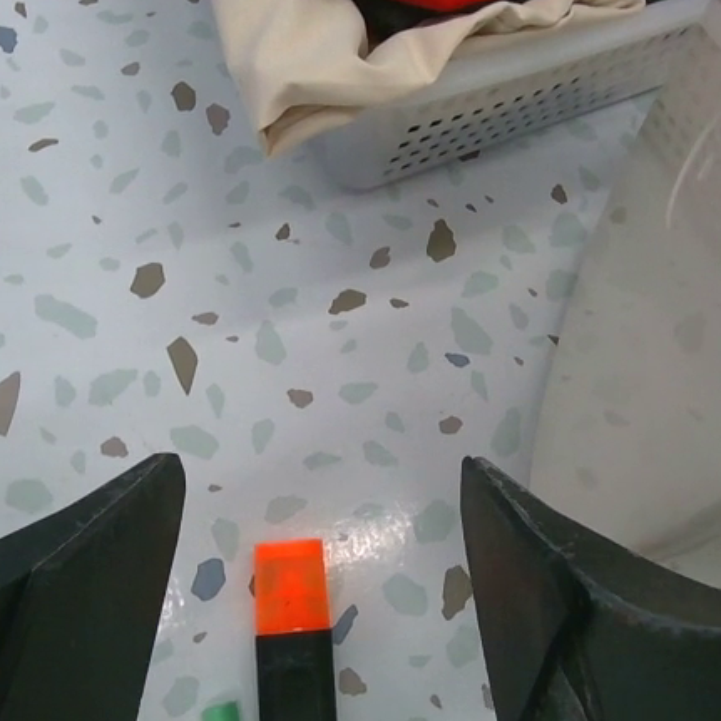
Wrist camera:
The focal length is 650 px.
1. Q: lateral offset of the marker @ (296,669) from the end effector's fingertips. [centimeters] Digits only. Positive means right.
-1.3
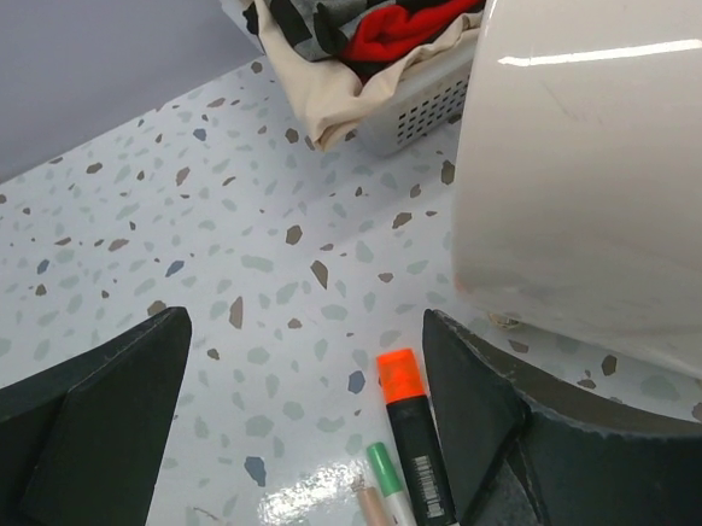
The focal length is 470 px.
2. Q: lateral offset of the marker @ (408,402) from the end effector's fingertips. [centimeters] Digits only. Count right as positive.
+5.7
